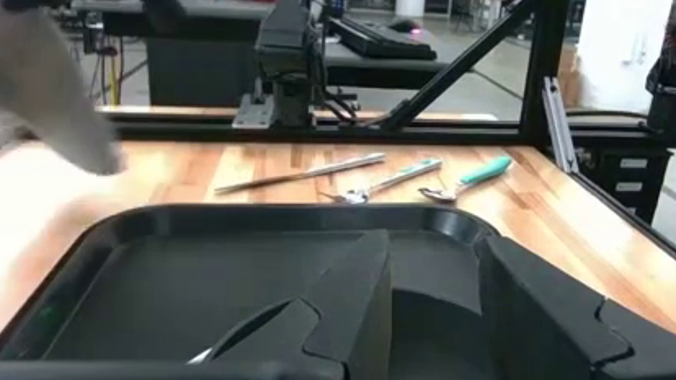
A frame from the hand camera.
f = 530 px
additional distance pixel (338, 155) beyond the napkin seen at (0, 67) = 0.273 metres
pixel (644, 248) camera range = 0.503 metres
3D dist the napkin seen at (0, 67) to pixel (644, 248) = 0.601 metres
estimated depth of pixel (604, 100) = 3.517 metres
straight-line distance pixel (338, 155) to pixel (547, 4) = 0.366 metres
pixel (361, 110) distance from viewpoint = 0.840 metres
